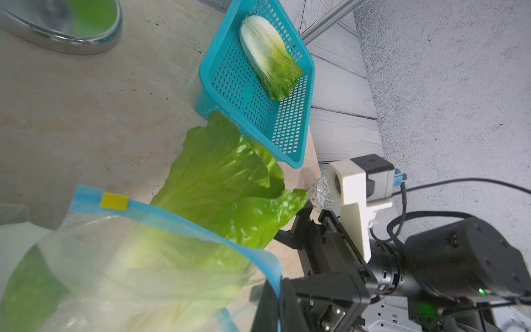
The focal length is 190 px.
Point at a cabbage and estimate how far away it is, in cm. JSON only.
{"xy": [279, 72], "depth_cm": 43.7}
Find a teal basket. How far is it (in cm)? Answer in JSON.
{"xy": [273, 121], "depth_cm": 49.6}
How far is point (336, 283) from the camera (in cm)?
13.7
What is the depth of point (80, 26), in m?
0.228
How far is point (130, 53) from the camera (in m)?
0.282
